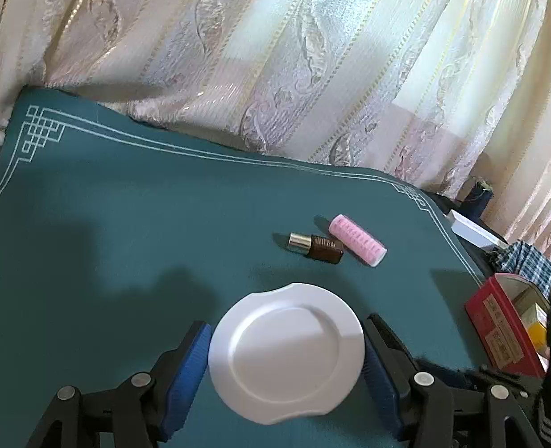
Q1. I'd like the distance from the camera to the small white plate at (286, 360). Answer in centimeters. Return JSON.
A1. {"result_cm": 9.8}

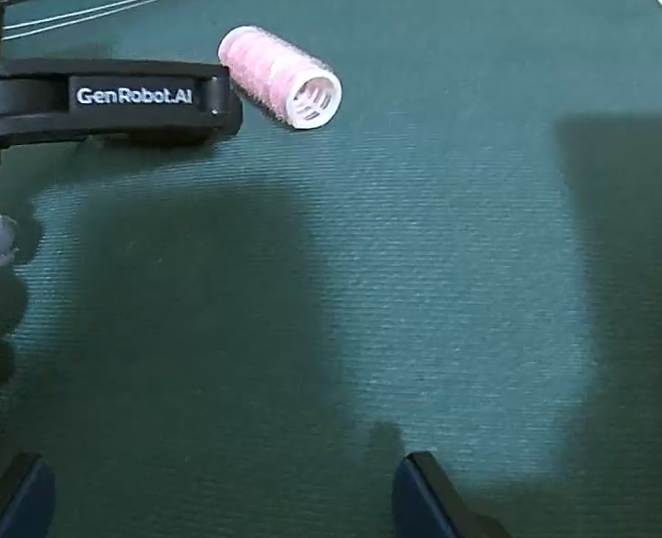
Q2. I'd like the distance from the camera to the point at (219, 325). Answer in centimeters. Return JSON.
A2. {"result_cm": 16.5}

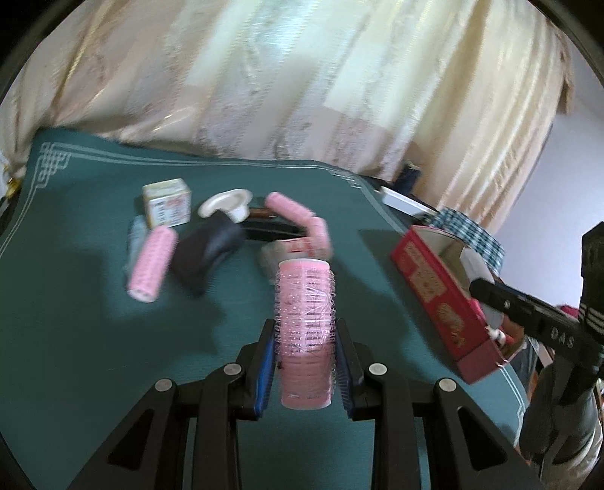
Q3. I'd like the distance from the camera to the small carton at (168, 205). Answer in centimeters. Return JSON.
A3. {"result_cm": 23.2}

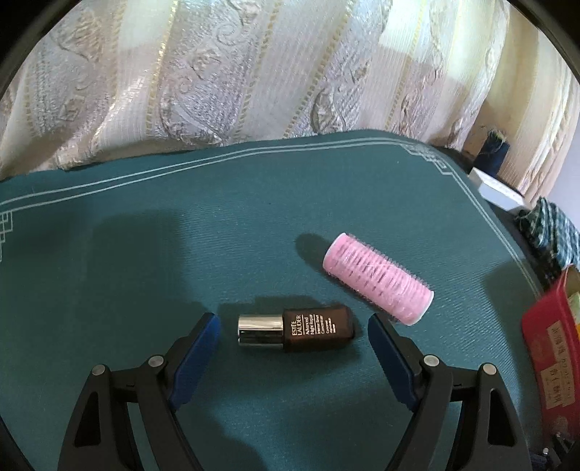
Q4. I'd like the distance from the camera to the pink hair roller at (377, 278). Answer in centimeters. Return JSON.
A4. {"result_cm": 12.2}

